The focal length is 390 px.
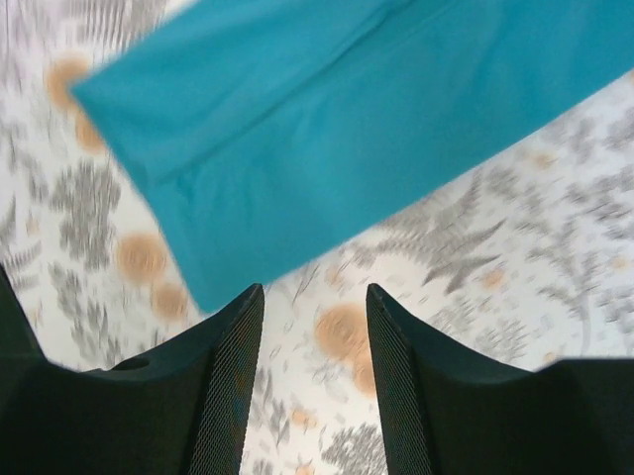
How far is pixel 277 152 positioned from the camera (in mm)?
294

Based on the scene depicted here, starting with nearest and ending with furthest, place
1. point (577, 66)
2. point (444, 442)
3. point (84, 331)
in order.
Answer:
point (444, 442)
point (577, 66)
point (84, 331)

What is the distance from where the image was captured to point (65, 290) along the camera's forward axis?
0.314 m

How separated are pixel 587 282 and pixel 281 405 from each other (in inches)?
10.14

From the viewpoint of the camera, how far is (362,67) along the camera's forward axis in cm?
28.6

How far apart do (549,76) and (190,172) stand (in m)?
0.276

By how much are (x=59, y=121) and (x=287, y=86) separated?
184 millimetres

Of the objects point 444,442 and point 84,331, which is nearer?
point 444,442

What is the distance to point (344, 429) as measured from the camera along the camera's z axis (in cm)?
31.1

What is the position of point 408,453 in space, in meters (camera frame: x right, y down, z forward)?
(0.019, 0.045, 0.081)

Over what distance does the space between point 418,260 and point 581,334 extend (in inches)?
5.47

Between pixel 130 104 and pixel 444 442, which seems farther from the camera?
pixel 130 104

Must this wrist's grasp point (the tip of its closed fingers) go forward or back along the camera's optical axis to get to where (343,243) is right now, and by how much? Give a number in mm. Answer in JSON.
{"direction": "forward", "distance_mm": 153}

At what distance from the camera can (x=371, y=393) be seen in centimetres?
30.8

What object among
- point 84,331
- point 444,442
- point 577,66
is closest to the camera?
point 444,442

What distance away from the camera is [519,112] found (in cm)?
28.5

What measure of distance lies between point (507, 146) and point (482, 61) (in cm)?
6.5

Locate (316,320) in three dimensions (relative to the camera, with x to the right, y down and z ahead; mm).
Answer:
(-1, 62, 307)

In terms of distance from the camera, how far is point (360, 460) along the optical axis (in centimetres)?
31.2

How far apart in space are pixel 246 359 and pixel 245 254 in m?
0.194

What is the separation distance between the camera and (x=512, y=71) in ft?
0.928

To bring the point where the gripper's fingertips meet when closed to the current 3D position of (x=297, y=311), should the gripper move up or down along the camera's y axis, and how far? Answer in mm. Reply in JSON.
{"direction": "down", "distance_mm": 36}

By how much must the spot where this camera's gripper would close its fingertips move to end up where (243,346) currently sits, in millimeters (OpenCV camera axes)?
(-20, 11, -39)

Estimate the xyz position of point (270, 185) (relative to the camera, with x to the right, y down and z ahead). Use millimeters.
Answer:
(-35, -43, 297)

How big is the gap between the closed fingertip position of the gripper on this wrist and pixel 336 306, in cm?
16.0

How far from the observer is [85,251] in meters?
0.311
